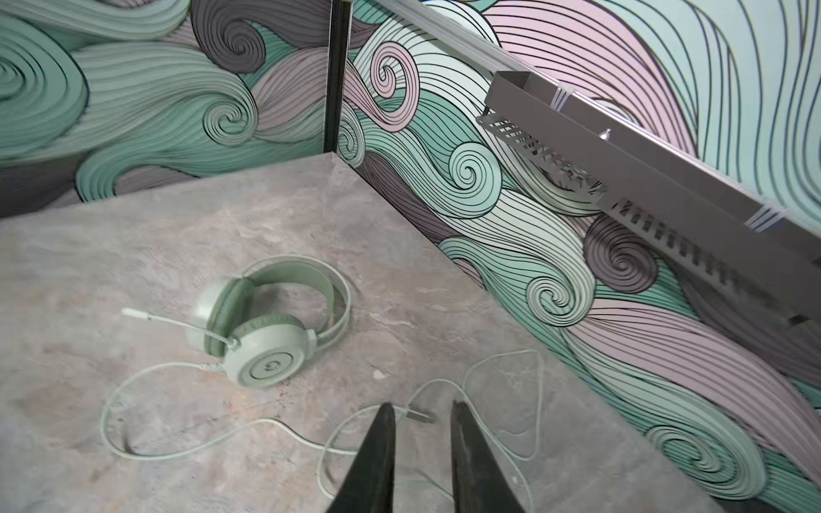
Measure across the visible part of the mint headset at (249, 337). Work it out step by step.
Physical span ≈ 15.4 cm
Endpoints: (227, 276), (267, 387)
Apparent span = √((267 − 227)² + (387 − 276)²) = 118 px
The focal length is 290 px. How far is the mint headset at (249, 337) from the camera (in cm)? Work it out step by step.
Distance = focal length × physical span / apparent span = 290 × 15.4 / 118 = 37.8 cm
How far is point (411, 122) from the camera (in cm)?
67.8
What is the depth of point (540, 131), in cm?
35.1
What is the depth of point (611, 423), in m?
0.541
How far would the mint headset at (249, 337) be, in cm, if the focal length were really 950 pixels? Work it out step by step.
Distance = focal length × physical span / apparent span = 950 × 15.4 / 118 = 124.0 cm
